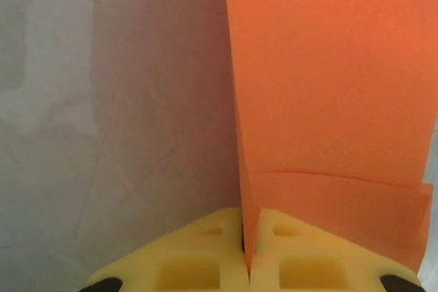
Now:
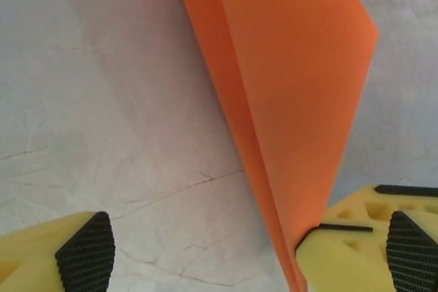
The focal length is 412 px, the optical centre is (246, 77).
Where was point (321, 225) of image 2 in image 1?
moved
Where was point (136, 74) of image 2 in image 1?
[155, 40]
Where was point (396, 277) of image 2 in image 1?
on the gripper
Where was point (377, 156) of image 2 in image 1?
out of view
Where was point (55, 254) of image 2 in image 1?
on the gripper
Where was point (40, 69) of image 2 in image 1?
out of view
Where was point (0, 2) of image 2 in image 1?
out of view
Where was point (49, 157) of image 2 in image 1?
out of view
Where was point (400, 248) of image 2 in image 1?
on the gripper
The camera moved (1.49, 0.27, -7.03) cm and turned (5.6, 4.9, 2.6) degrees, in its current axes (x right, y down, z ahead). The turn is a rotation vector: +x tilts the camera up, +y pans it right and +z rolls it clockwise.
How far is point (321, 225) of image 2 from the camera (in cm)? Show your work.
Match in image 1: it moved, so can't triangulate
Estimated depth ≈ 14.7 cm
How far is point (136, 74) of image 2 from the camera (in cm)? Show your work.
Match in image 1: (155, 40)
Lens distortion: small
With the camera's turn undone = (155, 40) rotated by (-5.6, -4.9, -2.6) degrees = (117, 85)
Parallax in x = 117 − 136 = -19 px
Pixels from centre = 117 − 246 = -129 px
Depth = (focal length × move right − pixels from centre × move ahead) ÷ parallax = (412 × 1.49 − (-129) × (-7.03)) ÷ (-19) = (613.88 − 906.87) ÷ (-19) = -292.99 ÷ (-19) = 15.4 cm
